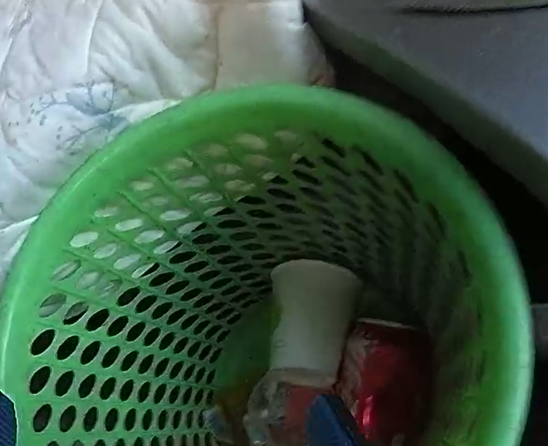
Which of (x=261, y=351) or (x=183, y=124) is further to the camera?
(x=261, y=351)

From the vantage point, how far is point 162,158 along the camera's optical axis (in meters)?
0.283

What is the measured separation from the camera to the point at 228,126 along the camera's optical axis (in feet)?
0.882

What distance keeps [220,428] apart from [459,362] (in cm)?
24.1

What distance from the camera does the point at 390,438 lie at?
0.343 meters

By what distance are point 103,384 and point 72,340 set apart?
4.1 centimetres

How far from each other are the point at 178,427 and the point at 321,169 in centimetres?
22.8

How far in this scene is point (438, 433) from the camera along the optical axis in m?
0.263

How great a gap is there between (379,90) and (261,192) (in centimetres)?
11.5

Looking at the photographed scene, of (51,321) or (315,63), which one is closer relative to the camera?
(315,63)

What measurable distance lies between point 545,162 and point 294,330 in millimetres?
250

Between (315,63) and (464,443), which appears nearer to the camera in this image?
(464,443)

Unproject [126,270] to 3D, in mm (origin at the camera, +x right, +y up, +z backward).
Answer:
(-97, -31, -327)

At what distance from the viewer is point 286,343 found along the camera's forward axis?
37.7 cm

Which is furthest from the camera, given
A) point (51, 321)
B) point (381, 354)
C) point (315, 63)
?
point (381, 354)

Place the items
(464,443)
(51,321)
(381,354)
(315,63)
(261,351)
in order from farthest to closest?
(261,351) → (381,354) → (51,321) → (315,63) → (464,443)

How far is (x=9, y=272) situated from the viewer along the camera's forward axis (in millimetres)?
269

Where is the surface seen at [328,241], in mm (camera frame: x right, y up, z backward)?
(41, -13, -378)

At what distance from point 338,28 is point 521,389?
16.6 cm

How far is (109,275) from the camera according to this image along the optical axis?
0.318 meters

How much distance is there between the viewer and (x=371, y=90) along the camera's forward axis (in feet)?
0.802

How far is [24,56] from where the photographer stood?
271mm

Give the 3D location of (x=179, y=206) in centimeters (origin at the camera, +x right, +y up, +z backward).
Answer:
(-6.0, 1.1, -32.2)
